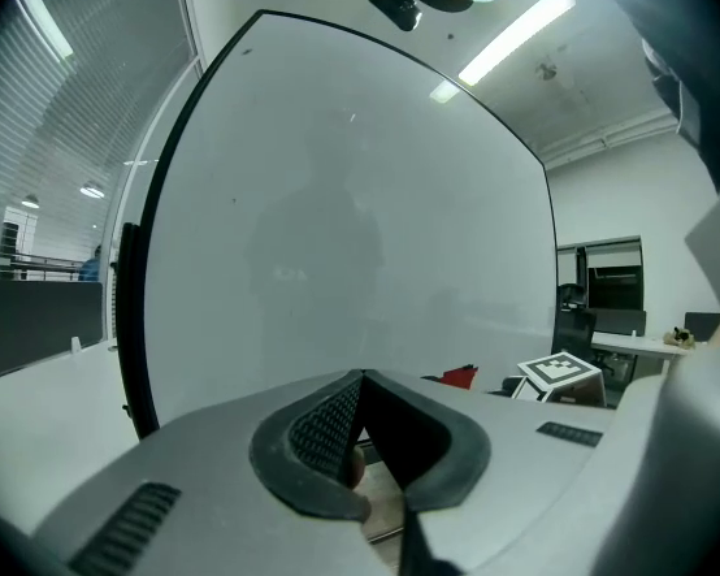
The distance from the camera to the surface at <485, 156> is 366 mm.
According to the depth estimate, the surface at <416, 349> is 301 mm from the camera.
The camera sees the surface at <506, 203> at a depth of 393 mm.
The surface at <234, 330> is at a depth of 206 mm.
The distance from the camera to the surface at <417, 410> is 69 mm.
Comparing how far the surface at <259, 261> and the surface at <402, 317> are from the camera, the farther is the surface at <402, 317>.
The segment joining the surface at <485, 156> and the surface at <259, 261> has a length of 534 mm.
